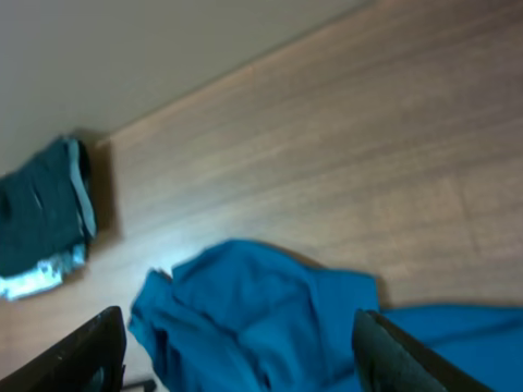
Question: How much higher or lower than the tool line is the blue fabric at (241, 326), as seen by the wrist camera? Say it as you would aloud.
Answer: Down twenty-eight centimetres

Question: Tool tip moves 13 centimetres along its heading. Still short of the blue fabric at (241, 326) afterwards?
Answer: Yes

